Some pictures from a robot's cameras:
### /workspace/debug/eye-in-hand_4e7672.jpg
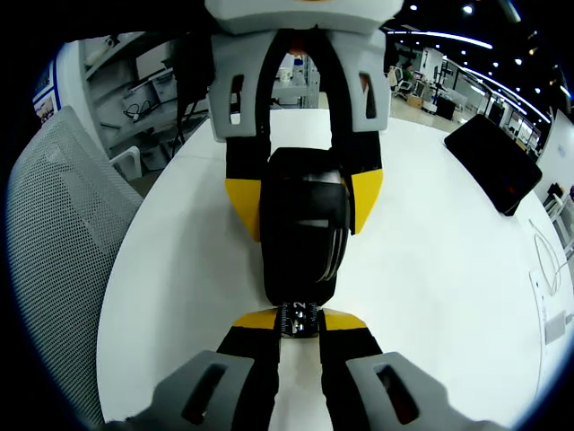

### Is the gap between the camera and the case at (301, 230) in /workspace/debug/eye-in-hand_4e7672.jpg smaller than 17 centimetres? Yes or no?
Yes.

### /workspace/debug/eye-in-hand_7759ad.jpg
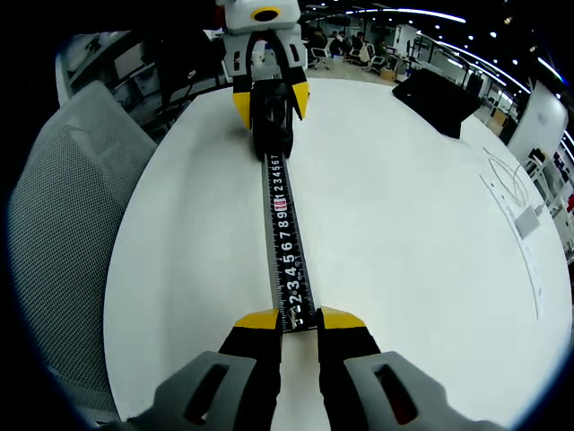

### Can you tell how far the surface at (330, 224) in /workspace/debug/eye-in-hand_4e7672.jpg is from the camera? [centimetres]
8.2 centimetres.

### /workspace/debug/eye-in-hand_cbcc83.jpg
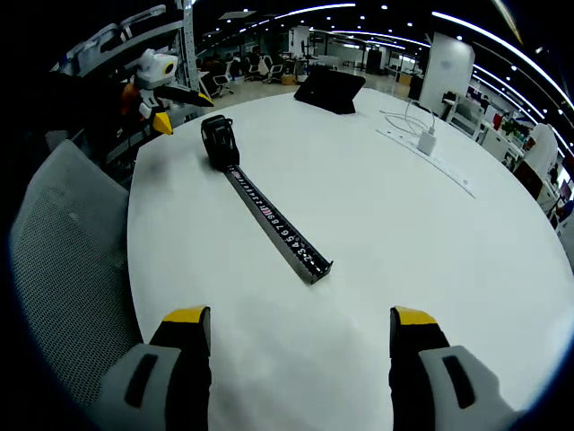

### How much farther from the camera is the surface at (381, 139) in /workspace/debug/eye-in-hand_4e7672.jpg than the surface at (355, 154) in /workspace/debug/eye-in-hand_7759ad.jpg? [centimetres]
6.9 centimetres.

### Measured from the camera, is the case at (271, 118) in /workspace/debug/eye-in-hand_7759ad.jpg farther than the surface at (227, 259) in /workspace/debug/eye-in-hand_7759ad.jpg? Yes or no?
Yes.

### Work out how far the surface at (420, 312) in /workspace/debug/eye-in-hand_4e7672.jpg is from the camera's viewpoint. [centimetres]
11.6 centimetres.

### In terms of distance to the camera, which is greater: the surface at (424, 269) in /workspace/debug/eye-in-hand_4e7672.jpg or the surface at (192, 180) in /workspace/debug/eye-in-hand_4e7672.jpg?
The surface at (192, 180) in /workspace/debug/eye-in-hand_4e7672.jpg.

